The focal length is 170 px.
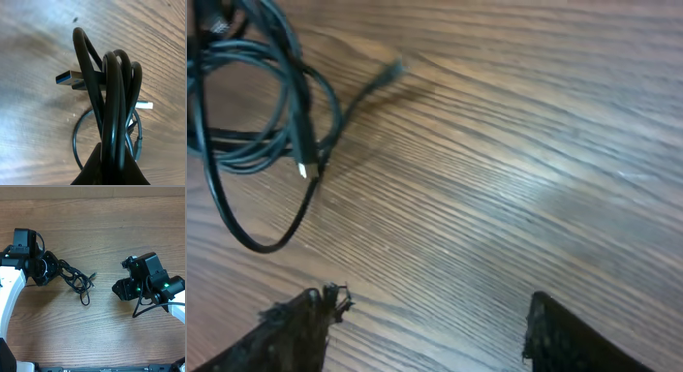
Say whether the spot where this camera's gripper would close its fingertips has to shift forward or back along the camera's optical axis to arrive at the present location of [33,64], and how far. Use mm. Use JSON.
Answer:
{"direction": "forward", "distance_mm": 100}

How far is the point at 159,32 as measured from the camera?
0.809ft

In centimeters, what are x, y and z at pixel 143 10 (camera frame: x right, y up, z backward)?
(7.0, 11.3, -22.2)

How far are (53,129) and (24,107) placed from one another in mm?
50

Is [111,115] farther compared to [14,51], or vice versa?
[14,51]

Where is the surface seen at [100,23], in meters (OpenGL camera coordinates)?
(0.010, 0.085, -0.206)

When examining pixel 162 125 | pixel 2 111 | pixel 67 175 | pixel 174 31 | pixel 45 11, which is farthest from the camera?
pixel 162 125

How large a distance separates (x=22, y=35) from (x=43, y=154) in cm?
15.9

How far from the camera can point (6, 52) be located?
18.0cm

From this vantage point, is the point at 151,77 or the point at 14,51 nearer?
the point at 14,51

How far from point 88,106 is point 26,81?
8.8cm

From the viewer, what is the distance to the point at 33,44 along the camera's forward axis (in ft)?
0.612

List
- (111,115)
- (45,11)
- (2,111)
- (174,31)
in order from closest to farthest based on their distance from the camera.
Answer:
(111,115) < (45,11) < (2,111) < (174,31)

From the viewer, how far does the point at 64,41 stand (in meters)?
0.197

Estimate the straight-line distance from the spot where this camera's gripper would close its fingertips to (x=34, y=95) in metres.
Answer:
0.142

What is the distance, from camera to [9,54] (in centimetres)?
18.1

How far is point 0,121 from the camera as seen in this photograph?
203 millimetres

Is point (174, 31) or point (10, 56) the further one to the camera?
point (174, 31)

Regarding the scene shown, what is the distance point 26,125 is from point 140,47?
18.8 centimetres

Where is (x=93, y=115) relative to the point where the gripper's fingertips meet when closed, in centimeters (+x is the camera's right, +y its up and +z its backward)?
(-0.9, -0.2, -16.1)

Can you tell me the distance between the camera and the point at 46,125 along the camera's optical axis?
229mm

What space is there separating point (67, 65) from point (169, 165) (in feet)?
1.296

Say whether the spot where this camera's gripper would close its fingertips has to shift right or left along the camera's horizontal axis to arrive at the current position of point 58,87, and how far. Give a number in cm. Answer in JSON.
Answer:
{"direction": "left", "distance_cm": 5.3}

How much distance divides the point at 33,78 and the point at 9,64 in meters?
0.027

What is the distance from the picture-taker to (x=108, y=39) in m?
0.218

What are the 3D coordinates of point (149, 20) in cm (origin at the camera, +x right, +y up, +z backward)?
(8.2, 10.3, -23.2)

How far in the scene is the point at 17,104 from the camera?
204mm
